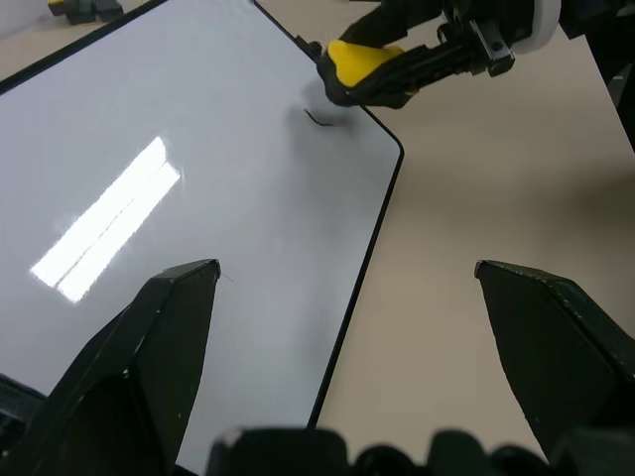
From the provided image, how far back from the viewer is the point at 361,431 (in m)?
0.183

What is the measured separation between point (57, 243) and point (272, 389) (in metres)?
0.117

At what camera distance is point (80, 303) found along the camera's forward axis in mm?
163

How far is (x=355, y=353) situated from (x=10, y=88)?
21.4 cm

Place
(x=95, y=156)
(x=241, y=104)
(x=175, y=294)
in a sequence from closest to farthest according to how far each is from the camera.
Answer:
1. (x=175, y=294)
2. (x=95, y=156)
3. (x=241, y=104)

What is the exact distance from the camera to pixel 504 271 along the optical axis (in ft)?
0.299

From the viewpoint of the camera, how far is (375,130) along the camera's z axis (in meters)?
0.313

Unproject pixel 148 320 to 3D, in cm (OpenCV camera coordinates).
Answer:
(-2.9, 1.4, 6.5)

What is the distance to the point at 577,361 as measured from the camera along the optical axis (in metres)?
0.066

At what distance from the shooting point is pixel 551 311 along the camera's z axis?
0.072 m

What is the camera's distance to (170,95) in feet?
0.744

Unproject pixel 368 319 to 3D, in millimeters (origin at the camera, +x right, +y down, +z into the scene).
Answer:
(29, 46, 226)

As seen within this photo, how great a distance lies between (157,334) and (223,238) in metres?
0.150

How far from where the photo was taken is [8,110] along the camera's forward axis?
0.575 feet

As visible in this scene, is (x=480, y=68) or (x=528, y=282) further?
(x=480, y=68)

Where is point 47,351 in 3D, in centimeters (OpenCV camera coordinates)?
(-10.5, 4.4, 15.0)

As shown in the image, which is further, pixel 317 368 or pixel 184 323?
pixel 317 368

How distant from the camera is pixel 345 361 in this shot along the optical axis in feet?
0.686

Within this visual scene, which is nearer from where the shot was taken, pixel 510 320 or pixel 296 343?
pixel 510 320

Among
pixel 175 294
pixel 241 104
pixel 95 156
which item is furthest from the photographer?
pixel 241 104

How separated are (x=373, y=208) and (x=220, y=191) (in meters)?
0.108

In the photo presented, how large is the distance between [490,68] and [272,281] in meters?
0.165
